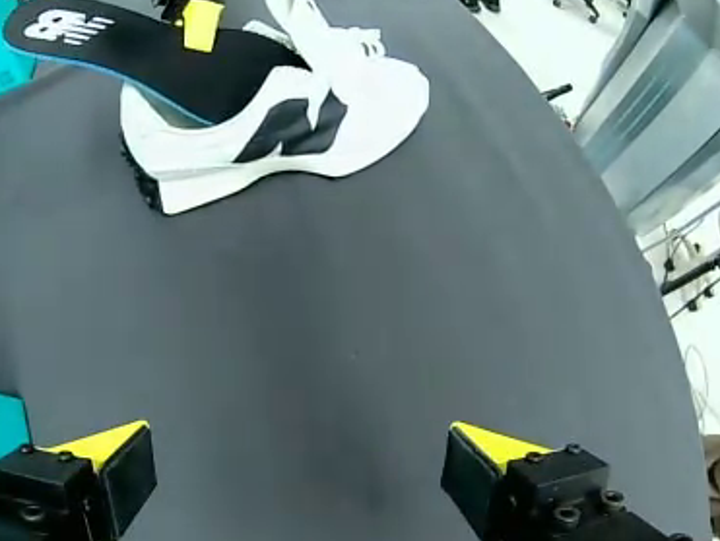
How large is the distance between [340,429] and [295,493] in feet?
0.191

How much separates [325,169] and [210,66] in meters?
0.138

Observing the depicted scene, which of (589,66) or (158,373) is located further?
(589,66)

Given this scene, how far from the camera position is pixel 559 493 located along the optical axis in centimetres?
7.1

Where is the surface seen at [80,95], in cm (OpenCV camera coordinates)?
(-31.3, -20.6, 35.9)

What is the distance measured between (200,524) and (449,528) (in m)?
0.188

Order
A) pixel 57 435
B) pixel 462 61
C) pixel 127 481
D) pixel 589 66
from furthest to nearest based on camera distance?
pixel 589 66 → pixel 462 61 → pixel 57 435 → pixel 127 481

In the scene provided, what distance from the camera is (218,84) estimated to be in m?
0.257

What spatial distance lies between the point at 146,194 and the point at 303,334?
0.599ft

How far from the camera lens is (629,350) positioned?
1.200 ft

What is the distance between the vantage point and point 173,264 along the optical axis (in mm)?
308

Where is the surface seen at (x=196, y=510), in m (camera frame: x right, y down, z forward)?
(-0.111, 0.174, 0.240)

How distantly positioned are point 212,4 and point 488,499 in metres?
0.324

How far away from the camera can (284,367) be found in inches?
11.62

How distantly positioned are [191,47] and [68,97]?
242 mm

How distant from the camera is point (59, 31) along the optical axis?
18.2 centimetres

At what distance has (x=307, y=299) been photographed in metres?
0.319

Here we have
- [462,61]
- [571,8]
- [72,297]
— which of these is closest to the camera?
[72,297]

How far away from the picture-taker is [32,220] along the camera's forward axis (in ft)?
0.962

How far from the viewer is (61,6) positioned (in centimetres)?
18.8

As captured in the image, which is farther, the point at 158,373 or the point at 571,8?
the point at 571,8

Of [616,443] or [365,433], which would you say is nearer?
[365,433]

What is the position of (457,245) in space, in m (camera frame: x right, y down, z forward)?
(0.089, -0.023, 0.366)
